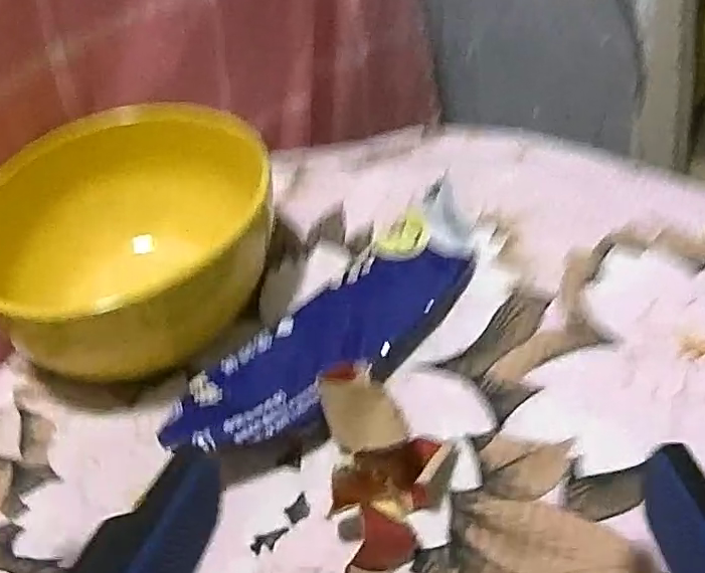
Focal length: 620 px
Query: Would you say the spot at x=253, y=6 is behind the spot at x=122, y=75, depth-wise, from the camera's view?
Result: Yes
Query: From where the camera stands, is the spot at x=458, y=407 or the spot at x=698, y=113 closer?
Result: The spot at x=458, y=407
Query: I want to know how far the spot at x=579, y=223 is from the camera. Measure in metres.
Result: 0.227 m
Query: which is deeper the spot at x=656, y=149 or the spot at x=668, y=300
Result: The spot at x=656, y=149
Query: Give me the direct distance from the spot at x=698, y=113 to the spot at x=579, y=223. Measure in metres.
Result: 1.369 m
